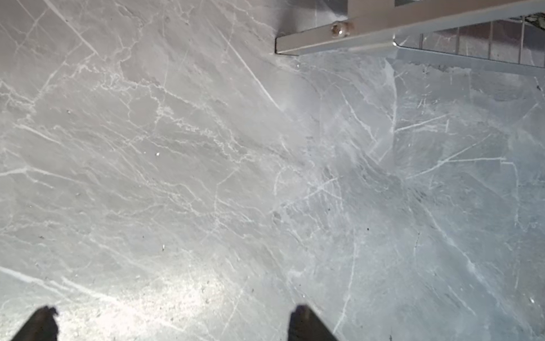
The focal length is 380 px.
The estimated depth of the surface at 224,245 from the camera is 251 millimetres.
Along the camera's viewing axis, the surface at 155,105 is 207 millimetres out.
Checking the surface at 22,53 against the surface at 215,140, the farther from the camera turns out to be the surface at 215,140.
